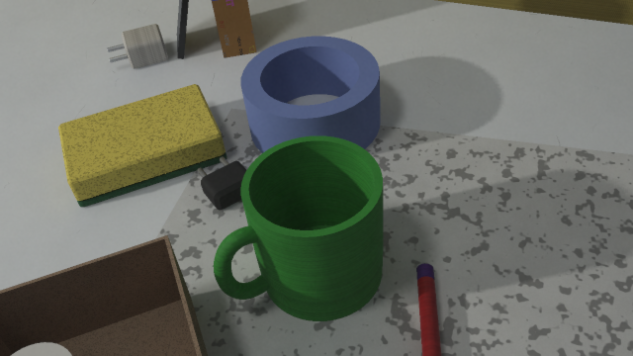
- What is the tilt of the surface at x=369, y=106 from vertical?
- 0°.
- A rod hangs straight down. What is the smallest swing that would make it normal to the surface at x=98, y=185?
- 90°.
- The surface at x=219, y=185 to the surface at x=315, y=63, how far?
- 14.1 cm.
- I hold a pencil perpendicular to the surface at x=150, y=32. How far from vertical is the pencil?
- 0°.
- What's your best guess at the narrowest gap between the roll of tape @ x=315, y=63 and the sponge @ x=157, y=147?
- 2.4 cm.
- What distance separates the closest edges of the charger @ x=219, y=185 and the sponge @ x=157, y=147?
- 0.5 cm.
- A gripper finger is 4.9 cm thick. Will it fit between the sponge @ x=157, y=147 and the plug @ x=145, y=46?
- Yep.
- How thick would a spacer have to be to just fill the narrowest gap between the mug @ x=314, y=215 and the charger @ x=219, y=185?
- 4.7 cm.
